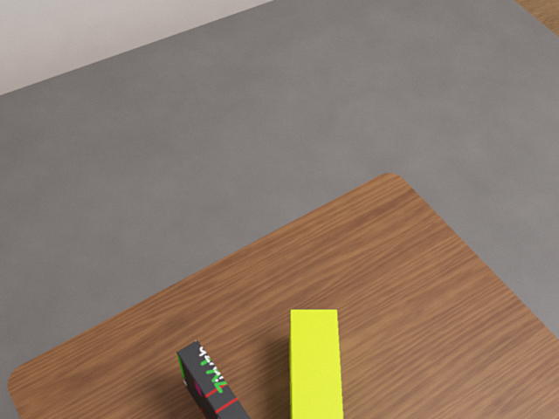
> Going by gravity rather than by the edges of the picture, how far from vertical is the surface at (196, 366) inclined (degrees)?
90 deg
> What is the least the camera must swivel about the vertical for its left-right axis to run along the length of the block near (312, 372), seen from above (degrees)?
90 deg
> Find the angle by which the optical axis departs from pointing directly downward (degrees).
36 deg
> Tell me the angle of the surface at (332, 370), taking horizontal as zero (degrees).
0 deg
